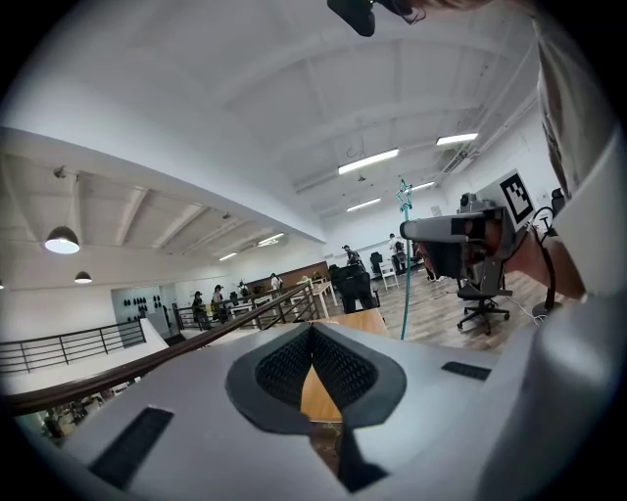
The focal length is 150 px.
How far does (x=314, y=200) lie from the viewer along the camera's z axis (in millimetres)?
4852

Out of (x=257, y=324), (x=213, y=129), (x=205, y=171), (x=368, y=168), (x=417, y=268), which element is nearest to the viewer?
(x=205, y=171)

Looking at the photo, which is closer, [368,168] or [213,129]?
[213,129]

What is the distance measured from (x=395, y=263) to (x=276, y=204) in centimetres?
485.6

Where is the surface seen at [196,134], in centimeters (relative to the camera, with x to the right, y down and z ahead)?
(-116.6, -116.9, 101.7)

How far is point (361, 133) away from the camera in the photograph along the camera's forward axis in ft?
8.486

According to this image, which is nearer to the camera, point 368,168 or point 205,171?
point 205,171

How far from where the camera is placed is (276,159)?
281.3cm

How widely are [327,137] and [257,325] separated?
4.620 meters

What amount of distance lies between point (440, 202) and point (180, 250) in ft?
36.829

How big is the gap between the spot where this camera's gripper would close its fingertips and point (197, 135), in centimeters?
192.7

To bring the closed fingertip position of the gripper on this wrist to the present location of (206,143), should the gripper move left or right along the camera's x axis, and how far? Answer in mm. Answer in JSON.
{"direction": "left", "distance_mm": 1123}

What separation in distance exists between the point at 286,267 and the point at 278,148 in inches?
173.66

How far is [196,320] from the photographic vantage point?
12.696 feet

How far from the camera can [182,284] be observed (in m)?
4.785

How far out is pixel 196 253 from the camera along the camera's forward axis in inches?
218.50

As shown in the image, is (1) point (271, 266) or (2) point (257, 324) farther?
(1) point (271, 266)

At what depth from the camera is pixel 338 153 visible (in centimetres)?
307.4

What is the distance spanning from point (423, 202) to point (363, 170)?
353.3cm

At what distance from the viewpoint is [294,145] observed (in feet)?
8.457

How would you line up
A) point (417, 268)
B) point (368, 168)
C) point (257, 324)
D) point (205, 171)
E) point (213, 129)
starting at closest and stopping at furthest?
point (205, 171)
point (213, 129)
point (257, 324)
point (368, 168)
point (417, 268)

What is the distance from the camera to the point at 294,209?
334.1 cm

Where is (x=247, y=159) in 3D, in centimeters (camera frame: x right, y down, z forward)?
(-95.9, -133.6, 187.0)

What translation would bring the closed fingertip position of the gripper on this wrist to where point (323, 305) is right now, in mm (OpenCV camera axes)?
(241, 1188, 3075)

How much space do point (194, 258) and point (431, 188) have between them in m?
10.779

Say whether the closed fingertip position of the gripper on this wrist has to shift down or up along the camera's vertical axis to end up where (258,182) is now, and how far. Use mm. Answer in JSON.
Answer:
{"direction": "up", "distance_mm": 1083}

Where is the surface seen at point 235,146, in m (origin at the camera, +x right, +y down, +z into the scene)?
(-1.060, -1.442, 1.650)
